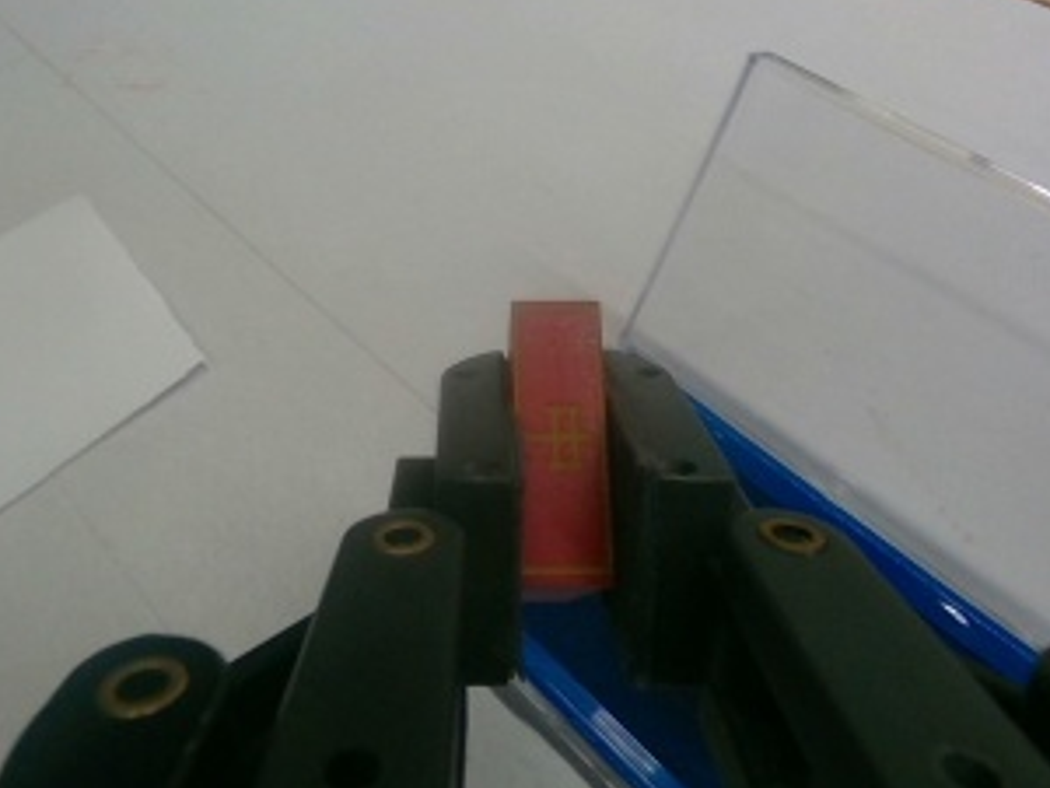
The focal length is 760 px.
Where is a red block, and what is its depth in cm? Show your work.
Position in the image: (558, 436)
Opposite edges: (553, 304), (571, 597)
Apparent size = sqrt((571 - 553)^2 + (597 - 304)^2) = 294 px
True size: about 3.7 cm
Depth = focal length * true size / apparent size = 760 * 3.7 / 294 = 9.6 cm
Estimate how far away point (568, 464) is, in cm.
9.0
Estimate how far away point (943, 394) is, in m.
0.218
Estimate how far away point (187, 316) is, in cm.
24.6
